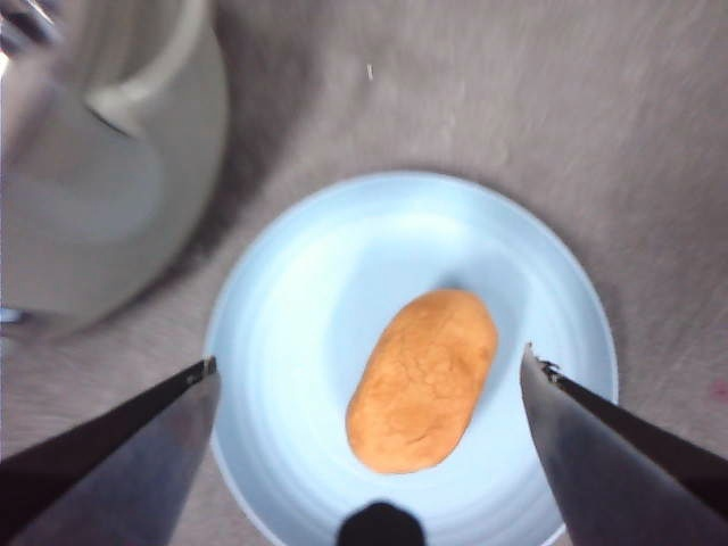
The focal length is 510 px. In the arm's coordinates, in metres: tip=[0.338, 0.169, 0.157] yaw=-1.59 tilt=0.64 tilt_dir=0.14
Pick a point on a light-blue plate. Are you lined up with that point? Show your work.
Light-blue plate: at (307, 304)
Where the gripper would land if lowered vertically: (395, 384)
Gap right in the picture: about -0.051 m
Gap up in the picture: about 0.044 m
Picture right, in the arm's axes = (cos(yaw), sin(yaw)) = (cos(-1.59), sin(-1.59)) = (-0.019, -1.000)
Picture up, in the arm's axes = (-sin(yaw), cos(yaw)) = (1.000, -0.019)
Move = gap right * picture right + gap up * picture up = -0.051 * (-0.019, -1.000) + 0.044 * (1.000, -0.019) = (0.045, 0.050) m
Goal = tip + move = (0.338, 0.169) + (0.045, 0.050) = (0.383, 0.219) m
Length of the move = sqrt(0.045^2 + 0.050^2) = 0.067 m
Lined up (within 0.02 m)? 0.067 >= 0.02, so no
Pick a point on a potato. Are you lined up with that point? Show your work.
Potato: at (423, 380)
Where the gripper would land if lowered vertically: (395, 384)
Gap right in the picture: about 0.012 m
Gap up in the picture: about 0.001 m
Picture right, in the arm's axes = (cos(yaw), sin(yaw)) = (cos(-1.59), sin(-1.59)) = (-0.019, -1.000)
Picture up, in the arm's axes = (-sin(yaw), cos(yaw)) = (1.000, -0.019)
Move = gap right * picture right + gap up * picture up = 0.012 * (-0.019, -1.000) + 0.001 * (1.000, -0.019) = (0.001, -0.012) m
Goal = tip + move = (0.338, 0.169) + (0.001, -0.012) = (0.339, 0.157) m
Length of the move = sqrt(0.001^2 + (-0.012)^2) = 0.012 m
Lined up (within 0.02 m)? 0.012 < 0.02, so yes
